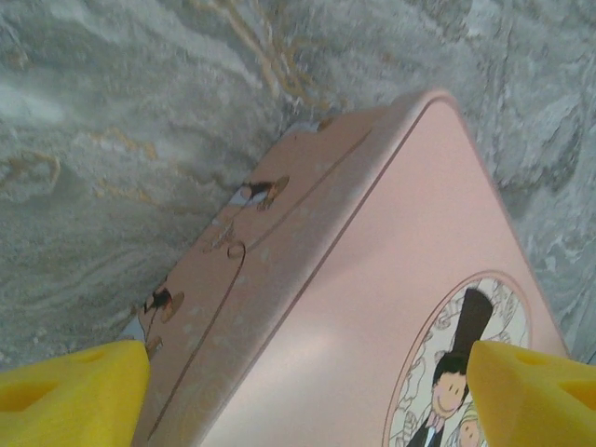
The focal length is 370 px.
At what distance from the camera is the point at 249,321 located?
0.333ft

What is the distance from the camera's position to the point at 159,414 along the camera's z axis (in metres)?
0.10

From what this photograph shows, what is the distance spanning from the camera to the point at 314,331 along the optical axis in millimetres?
105

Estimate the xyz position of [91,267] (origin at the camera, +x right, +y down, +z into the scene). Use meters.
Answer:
(-0.084, 0.017, 0.145)

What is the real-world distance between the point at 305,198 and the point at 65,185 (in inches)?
3.60

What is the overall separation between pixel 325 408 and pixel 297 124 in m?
0.14

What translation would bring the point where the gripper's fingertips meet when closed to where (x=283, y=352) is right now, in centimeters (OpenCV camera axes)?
(-0.6, 0.0, 0.6)

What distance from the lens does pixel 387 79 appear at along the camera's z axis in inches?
9.17

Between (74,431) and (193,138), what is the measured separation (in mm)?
124

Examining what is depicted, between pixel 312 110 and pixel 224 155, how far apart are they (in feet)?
0.19

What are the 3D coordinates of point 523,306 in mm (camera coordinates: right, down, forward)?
(115, 43, 188)

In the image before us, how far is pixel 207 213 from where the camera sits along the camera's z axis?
0.17 m

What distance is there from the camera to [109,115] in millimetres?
143

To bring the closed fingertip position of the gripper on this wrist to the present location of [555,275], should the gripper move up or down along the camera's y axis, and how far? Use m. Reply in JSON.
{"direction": "down", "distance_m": 0.027}

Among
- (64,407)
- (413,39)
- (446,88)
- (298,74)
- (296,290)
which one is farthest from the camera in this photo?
(446,88)

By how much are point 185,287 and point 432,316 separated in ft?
0.32

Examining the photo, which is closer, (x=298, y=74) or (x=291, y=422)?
(x=291, y=422)

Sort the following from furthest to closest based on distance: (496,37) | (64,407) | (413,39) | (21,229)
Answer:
(496,37) > (413,39) > (21,229) > (64,407)

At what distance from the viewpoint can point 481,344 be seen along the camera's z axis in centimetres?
8.8

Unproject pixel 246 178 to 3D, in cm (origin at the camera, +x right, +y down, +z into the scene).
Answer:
(-2.8, -2.3, 18.1)

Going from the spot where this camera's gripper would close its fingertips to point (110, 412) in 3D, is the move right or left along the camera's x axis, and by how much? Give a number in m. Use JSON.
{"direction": "left", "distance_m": 0.042}

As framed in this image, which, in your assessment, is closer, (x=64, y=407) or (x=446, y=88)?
(x=64, y=407)

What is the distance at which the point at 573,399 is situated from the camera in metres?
0.06

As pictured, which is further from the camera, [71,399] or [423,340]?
[423,340]

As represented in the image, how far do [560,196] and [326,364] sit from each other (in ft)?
1.43

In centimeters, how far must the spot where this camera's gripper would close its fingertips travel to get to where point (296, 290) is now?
1.9

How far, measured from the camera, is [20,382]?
7.0 centimetres
